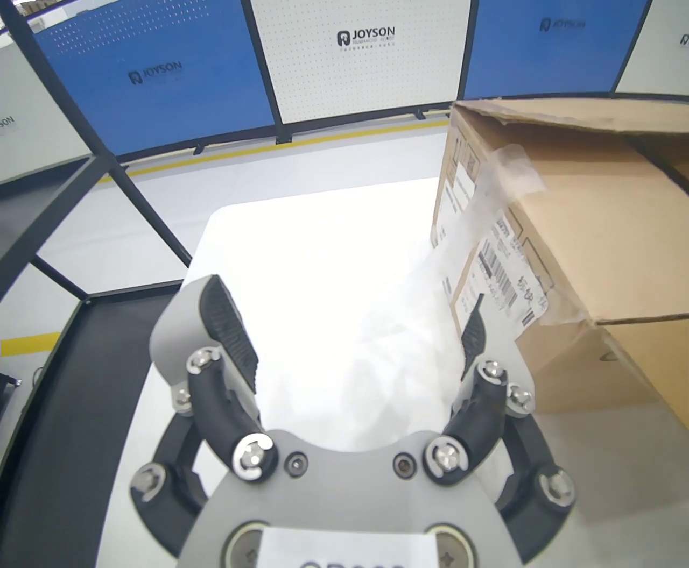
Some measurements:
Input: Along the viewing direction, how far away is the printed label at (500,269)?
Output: 166 millimeters.
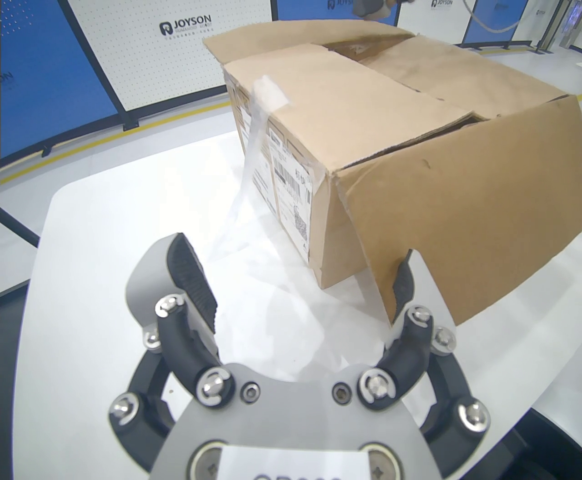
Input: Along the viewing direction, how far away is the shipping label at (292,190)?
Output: 195 millimeters.
